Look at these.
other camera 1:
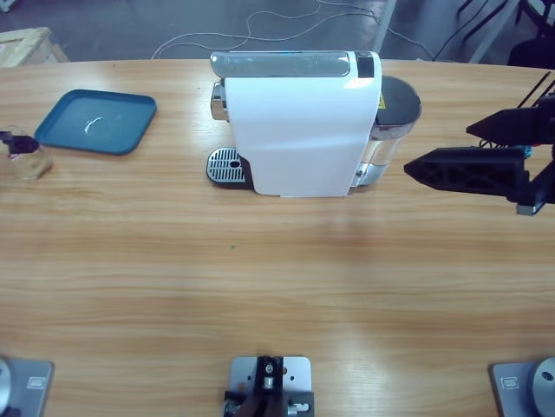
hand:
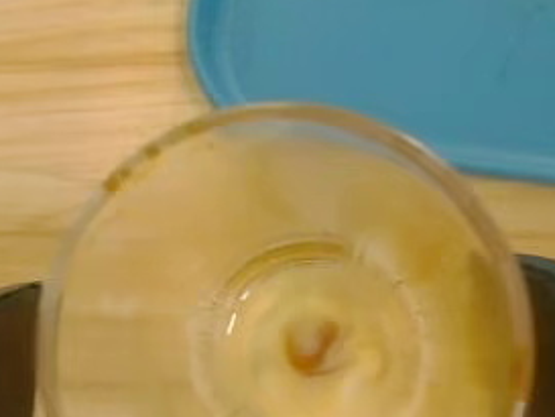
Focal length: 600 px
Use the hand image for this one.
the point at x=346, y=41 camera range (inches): 7.3
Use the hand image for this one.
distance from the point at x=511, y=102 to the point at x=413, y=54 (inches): 1.2
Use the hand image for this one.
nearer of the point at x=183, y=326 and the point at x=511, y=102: point at x=183, y=326
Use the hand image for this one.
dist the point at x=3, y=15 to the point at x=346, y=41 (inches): 4.3
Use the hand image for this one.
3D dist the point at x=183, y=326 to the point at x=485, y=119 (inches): 4.2
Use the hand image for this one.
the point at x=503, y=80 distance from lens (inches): 6.9
